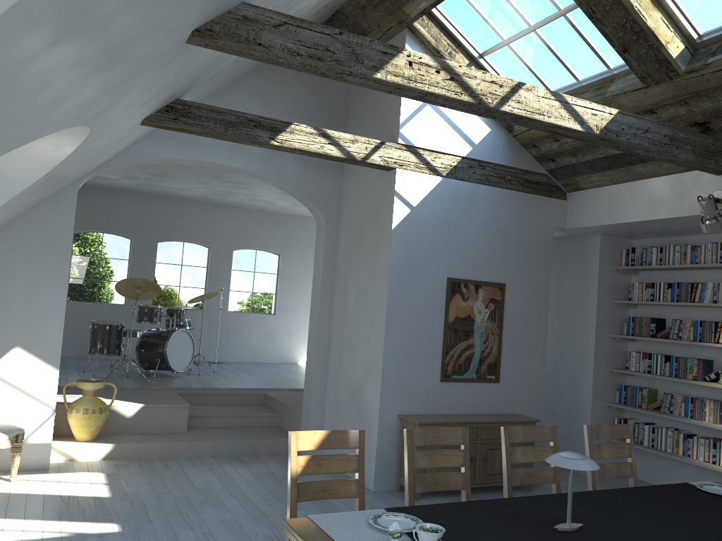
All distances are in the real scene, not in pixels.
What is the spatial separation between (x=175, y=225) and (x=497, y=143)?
681 cm

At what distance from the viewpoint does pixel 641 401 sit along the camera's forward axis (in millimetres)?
6974

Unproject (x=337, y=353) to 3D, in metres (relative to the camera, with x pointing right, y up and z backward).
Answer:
(-0.26, -0.92, -6.89)

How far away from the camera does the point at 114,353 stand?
8.74 metres

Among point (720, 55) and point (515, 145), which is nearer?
point (720, 55)

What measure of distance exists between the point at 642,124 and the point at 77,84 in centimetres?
395

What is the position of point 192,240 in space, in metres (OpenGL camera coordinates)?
(-3.10, 0.55, -11.53)

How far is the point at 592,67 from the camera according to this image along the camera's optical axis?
224 inches

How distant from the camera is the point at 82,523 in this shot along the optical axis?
4.55 meters

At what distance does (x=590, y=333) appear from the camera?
285 inches

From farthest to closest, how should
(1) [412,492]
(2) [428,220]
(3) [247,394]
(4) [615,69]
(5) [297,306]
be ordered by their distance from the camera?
(5) [297,306] → (3) [247,394] → (2) [428,220] → (4) [615,69] → (1) [412,492]

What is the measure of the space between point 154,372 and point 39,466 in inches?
140

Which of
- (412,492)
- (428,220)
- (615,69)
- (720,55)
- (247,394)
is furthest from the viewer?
(247,394)

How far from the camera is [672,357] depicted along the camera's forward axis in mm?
6667

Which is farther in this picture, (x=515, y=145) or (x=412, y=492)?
(x=515, y=145)

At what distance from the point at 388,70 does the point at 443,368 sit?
11.0ft

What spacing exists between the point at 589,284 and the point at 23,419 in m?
6.11

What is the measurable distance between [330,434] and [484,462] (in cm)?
294

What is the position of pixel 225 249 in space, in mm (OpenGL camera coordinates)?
(-2559, 392, -11789)

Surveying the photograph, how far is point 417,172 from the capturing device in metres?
6.20

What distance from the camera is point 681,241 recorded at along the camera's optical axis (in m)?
6.92

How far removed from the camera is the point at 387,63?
379 centimetres
